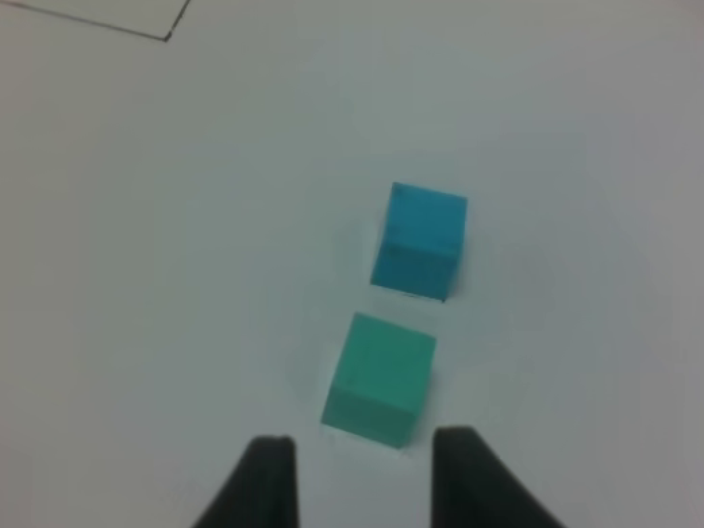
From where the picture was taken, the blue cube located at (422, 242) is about 16.0 inches away.
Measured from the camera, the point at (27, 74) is 19.3 inches away.
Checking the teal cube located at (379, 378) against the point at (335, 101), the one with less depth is the teal cube located at (379, 378).
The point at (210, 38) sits 21.3 inches from the camera.
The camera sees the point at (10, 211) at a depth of 16.8 inches.
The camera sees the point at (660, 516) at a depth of 14.8 inches.
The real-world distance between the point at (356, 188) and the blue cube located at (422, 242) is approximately 3.3 inches.
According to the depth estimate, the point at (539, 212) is 19.2 inches from the camera.
